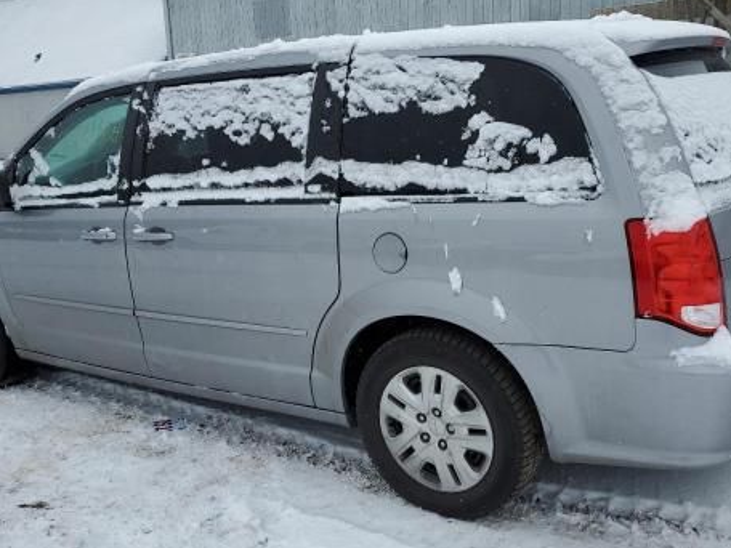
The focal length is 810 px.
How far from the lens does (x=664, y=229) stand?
2.46m

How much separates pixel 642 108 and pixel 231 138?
67.3 inches

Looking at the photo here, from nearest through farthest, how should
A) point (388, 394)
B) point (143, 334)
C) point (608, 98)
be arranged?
point (608, 98) < point (388, 394) < point (143, 334)

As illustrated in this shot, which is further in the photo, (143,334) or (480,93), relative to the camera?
(143,334)

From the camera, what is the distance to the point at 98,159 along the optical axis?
4031mm

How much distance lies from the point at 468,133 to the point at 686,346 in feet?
3.37

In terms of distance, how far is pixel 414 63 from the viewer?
304 centimetres

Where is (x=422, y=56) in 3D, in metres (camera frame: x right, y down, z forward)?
(0.21, -0.80, 3.02)

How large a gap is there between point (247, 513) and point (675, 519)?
5.38 ft

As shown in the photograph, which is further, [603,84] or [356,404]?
[356,404]

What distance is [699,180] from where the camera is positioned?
259 centimetres

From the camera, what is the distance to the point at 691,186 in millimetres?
2519

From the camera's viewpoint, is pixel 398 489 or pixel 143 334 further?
pixel 143 334

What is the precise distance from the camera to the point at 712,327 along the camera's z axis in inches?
98.6

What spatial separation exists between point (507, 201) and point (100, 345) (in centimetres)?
238

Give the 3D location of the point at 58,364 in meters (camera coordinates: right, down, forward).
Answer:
(-1.68, 0.50, 4.46)

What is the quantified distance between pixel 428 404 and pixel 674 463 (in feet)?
2.88

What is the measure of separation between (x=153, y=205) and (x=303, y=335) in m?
1.00

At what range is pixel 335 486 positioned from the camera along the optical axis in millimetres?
3386

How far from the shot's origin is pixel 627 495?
3.18 metres

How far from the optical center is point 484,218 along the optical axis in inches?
109

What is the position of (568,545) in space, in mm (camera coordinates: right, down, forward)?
(731, 980, 2877)

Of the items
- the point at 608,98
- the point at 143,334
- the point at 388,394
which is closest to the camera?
the point at 608,98
